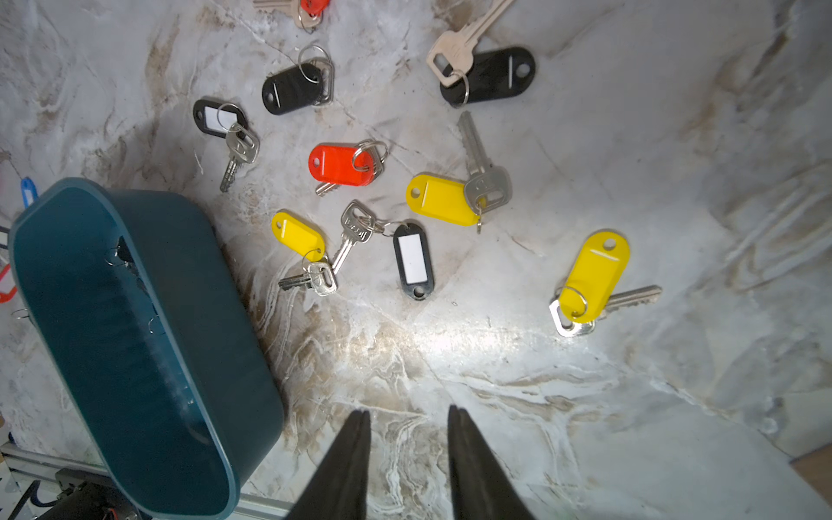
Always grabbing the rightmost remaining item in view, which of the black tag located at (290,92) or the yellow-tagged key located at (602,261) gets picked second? The black tag.
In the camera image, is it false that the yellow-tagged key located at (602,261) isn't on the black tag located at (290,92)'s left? No.
